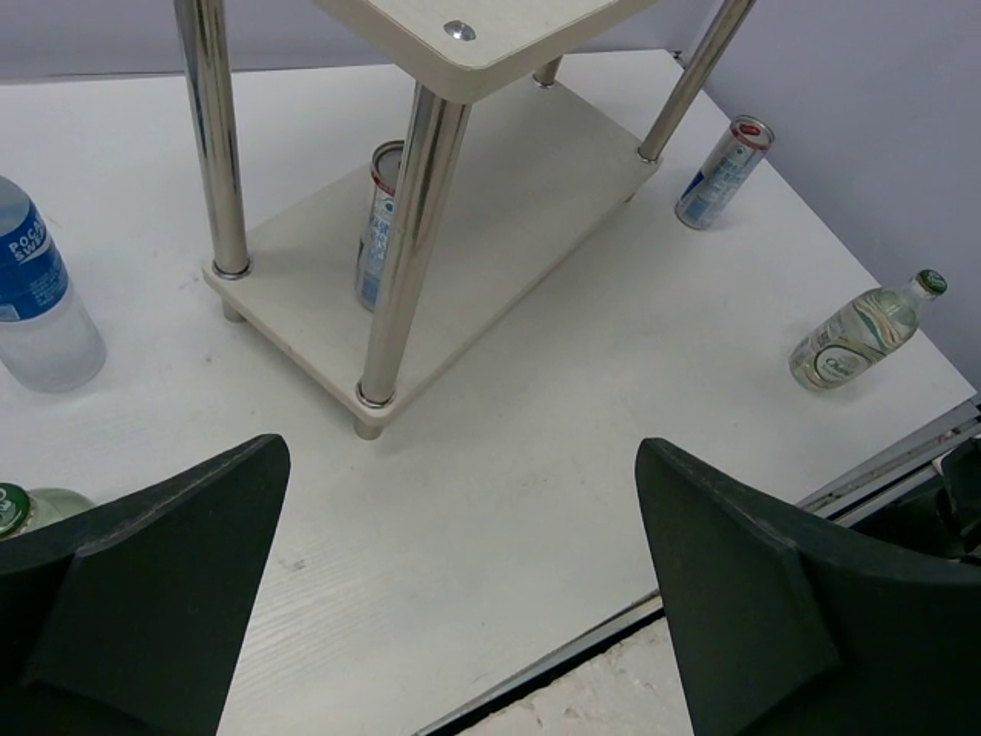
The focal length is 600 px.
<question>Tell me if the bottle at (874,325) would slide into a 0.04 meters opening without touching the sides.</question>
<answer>No.</answer>
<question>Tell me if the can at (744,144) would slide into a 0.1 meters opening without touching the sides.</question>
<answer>Yes.</answer>
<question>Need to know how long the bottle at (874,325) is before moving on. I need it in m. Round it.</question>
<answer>Roughly 0.17 meters.</answer>
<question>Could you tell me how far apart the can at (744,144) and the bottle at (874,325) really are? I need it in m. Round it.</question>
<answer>Roughly 0.24 meters.</answer>
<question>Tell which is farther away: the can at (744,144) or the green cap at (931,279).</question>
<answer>The can.</answer>
